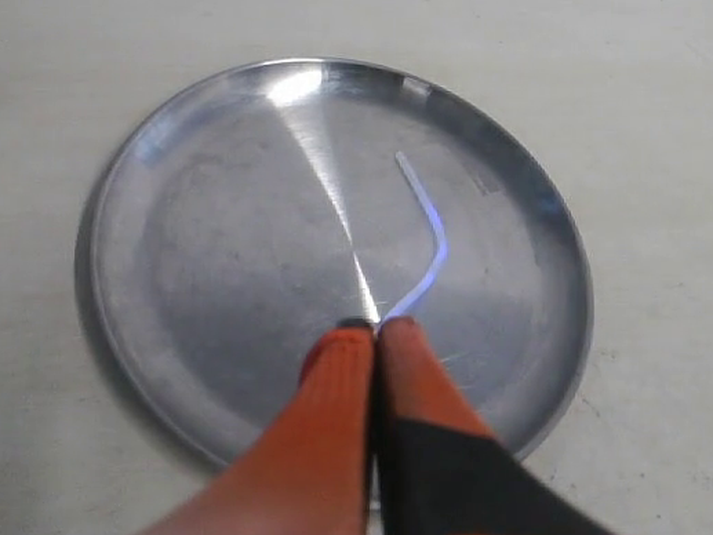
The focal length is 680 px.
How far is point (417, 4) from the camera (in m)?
0.523
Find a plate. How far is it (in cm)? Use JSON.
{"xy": [258, 219], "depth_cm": 36.5}
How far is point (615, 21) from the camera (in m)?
0.570
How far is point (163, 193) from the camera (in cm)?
35.9
